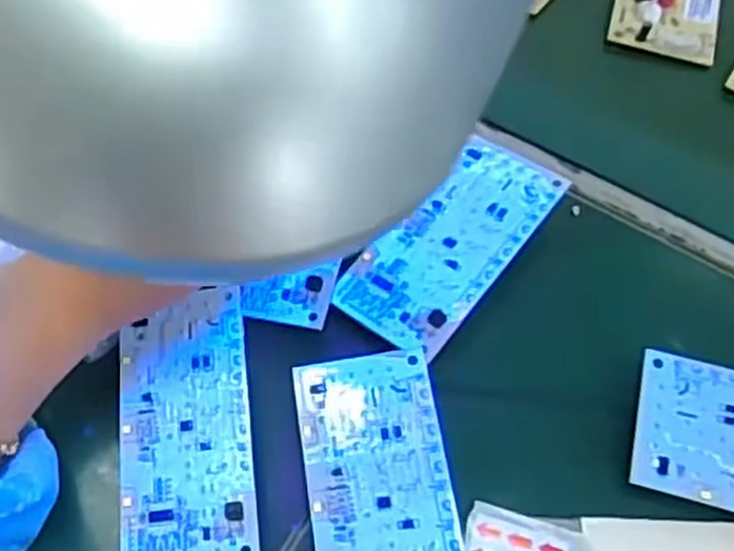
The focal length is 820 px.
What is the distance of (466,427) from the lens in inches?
14.87

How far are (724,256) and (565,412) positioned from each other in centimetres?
11.0

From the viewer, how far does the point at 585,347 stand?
0.425 m

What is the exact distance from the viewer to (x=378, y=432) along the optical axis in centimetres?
33.6

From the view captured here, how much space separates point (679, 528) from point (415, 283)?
0.460ft

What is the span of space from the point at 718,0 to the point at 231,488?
0.376m

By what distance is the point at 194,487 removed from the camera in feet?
1.061

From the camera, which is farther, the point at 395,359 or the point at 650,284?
the point at 650,284

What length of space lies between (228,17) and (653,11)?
0.412 m

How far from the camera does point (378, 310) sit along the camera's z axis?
366 millimetres

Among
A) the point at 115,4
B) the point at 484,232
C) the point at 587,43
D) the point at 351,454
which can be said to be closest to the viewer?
the point at 115,4

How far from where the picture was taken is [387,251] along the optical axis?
382mm

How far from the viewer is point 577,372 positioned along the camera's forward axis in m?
0.400

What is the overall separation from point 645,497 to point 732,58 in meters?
0.248

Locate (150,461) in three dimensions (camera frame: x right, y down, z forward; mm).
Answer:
(-89, 76, 329)

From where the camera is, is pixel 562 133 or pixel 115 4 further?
pixel 562 133

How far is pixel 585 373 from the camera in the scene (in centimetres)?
39.8

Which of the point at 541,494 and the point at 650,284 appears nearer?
the point at 541,494

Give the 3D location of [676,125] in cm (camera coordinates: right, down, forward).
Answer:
(16.3, -8.1, 46.5)

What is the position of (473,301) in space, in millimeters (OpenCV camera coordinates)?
(44, 11, 366)

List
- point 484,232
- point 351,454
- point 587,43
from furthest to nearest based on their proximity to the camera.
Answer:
point 587,43 → point 484,232 → point 351,454

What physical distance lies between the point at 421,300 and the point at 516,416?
6.6 centimetres

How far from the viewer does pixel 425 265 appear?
0.376 metres
